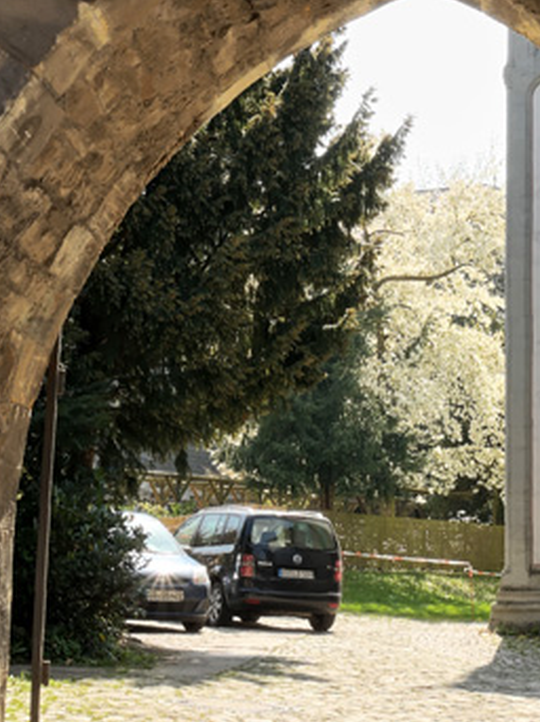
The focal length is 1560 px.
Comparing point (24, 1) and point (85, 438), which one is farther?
point (85, 438)

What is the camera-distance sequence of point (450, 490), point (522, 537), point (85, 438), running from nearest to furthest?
point (85, 438) < point (522, 537) < point (450, 490)

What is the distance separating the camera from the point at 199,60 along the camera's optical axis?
6881 millimetres

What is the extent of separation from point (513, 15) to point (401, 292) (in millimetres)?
27569

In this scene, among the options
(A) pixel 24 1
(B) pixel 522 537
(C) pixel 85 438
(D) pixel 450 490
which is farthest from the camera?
(D) pixel 450 490

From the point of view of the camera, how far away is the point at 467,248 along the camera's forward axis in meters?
36.4

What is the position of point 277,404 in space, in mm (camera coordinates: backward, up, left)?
(-16184, -444, -81)

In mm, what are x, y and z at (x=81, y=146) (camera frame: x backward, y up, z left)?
(-6454, 878, 770)

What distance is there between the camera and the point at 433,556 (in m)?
35.4

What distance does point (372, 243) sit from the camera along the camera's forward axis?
17245 mm

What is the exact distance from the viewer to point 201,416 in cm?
1470

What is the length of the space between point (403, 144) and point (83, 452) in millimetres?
6078

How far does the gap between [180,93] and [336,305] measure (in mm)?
9119

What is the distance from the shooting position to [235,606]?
65.8 feet

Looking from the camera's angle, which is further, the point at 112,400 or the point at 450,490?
the point at 450,490

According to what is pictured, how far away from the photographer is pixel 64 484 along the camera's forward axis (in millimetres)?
13405

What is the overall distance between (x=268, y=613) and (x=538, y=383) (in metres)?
5.15

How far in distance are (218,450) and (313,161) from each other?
22.2m

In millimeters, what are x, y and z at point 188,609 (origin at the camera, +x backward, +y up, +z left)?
(-17390, -2721, 883)

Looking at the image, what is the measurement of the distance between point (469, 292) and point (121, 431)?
22379 mm

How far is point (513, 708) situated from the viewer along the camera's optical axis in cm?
1100

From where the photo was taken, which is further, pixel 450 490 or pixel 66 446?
pixel 450 490

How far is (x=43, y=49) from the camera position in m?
5.78
